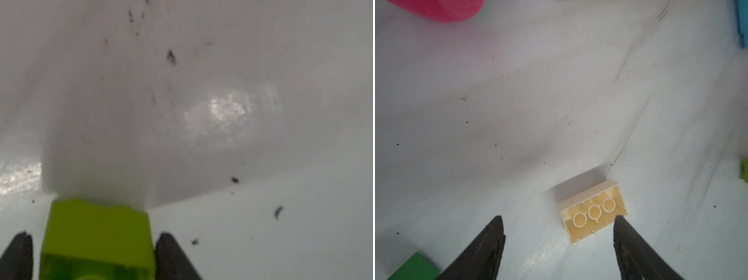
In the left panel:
What's the depth of the lime brick at <96, 273> in this frame? Reply in plain English.

It's 9.3 cm away.

What's the depth of the surface at <321, 18> in this frame? Reply in plain English.

It's 9.6 cm away.

What's the depth of the surface at <263, 93> in this frame? Reply in plain English.

It's 10.4 cm away.

What's the depth of the surface at <166, 253> in this frame? Reply in plain English.

It's 9.3 cm away.

